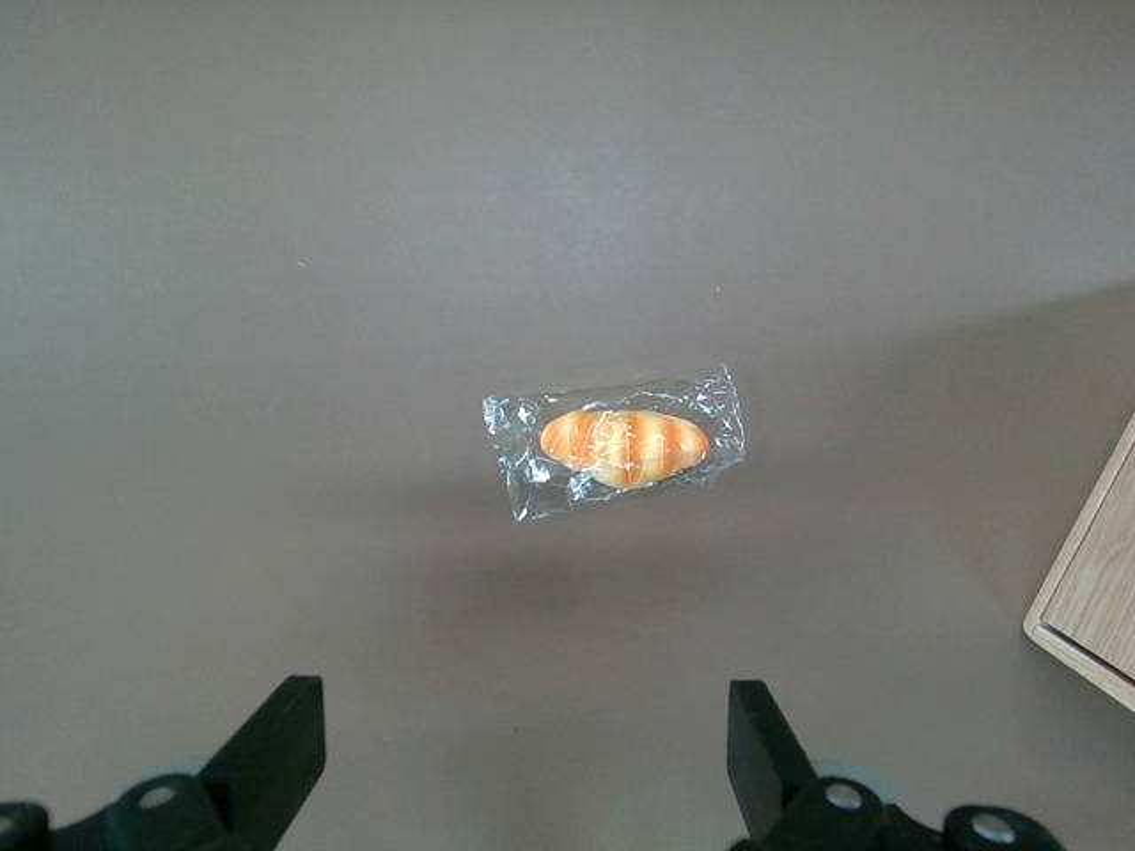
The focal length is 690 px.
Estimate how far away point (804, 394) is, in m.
0.550
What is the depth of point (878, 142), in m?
0.519
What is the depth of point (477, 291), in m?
0.518
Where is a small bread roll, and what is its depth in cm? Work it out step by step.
Position in the image: (625, 445)
Edge pixels: (543, 450), (708, 450)
Span in pixels = 708 - 543 = 165 px
Physical span ~ 12.4 cm
Distance = focal length * physical span / span in pixels = 690 * 12.4 / 165 = 51.9 cm
